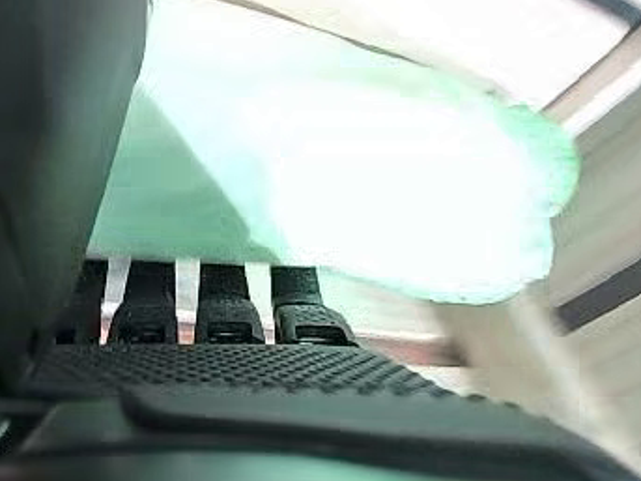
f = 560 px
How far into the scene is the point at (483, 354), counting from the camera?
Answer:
approx. 27.3 cm
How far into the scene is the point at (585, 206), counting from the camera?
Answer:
approx. 25.7 cm
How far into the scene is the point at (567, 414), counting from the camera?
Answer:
approx. 25.4 cm
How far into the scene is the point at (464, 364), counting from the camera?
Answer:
approx. 27.4 cm
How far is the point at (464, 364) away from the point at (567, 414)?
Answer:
approx. 3.9 cm
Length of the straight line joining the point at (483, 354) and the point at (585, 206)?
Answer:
approx. 7.3 cm
